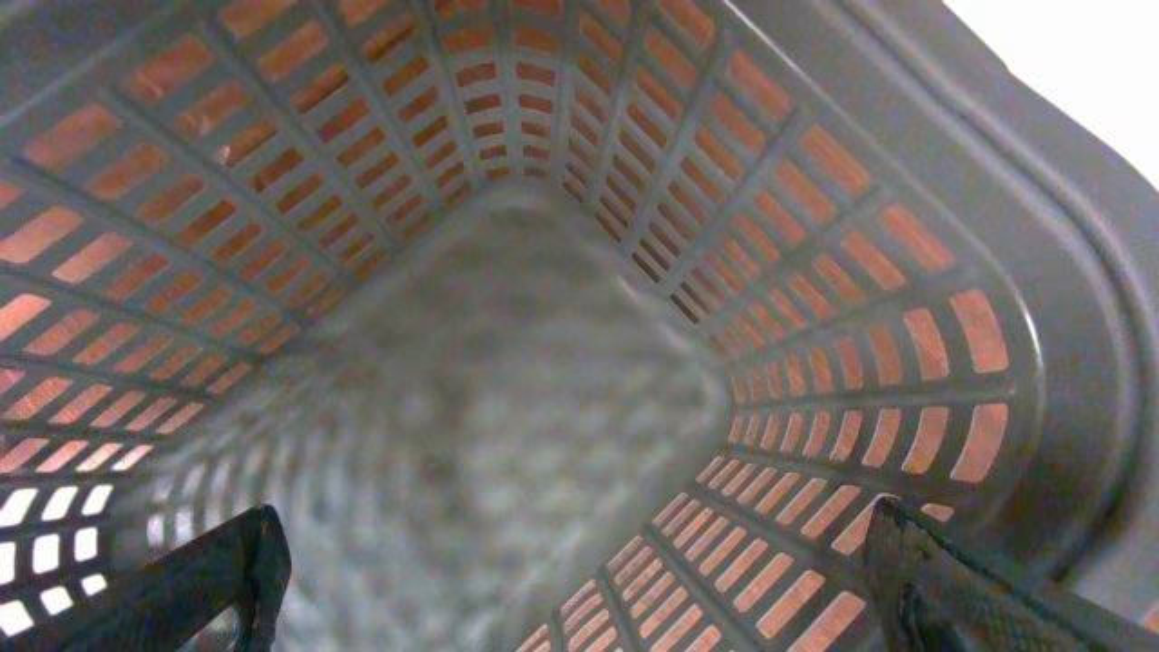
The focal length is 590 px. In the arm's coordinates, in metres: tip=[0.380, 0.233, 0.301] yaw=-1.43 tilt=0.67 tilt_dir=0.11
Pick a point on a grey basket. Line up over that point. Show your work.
Grey basket: at (875, 229)
Going straight down, the gripper lands at: (565, 474)
Offset right in the image ≈ 0.099 m
Offset up in the image ≈ 0.087 m
Image right, in the arm's axes = (cos(yaw), sin(yaw)) = (cos(-1.43), sin(-1.43)) = (0.140, -0.990)
Image up, in the arm's axes = (-sin(yaw), cos(yaw)) = (0.990, 0.140)
Move = offset right × image right + offset up × image up = 0.099 × (0.140, -0.990) + 0.087 × (0.990, 0.140) = (0.100, -0.086) m
Goal = tip + move = (0.380, 0.233) + (0.100, -0.086) = (0.480, 0.147) m
Length of the move = √(0.100² + (-0.086)²) = 0.132 m
Lined up to begin with (within 0.02 m)? 0.132 ≥ 0.02, so no
